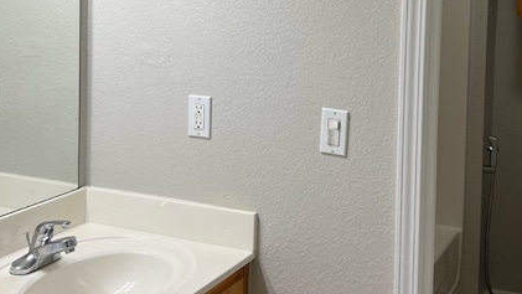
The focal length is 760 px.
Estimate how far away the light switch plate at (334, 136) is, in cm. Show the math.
Endpoints: (335, 109), (333, 156)
True span ≈ 12.2 cm
Apparent span = √((335 − 333)² + (156 − 109)²) = 47 px
Distance from the camera = focal length × true span / apparent span = 760 × 12.2 / 47 = 197.3 cm
